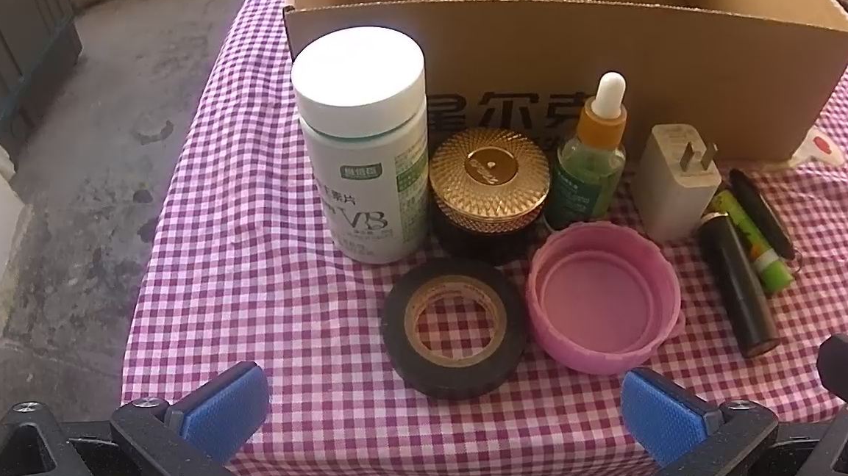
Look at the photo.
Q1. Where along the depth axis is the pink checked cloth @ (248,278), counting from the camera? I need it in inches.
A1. The depth is 10.2 in.

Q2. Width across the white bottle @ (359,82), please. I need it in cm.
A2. About 4.6 cm across.

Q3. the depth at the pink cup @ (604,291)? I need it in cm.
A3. Around 25.3 cm.

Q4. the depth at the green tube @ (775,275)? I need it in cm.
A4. About 24.9 cm from the camera.

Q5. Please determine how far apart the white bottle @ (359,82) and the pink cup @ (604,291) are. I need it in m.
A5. My estimate is 0.147 m.

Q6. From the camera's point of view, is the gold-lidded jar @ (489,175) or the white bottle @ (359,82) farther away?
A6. My answer is the gold-lidded jar.

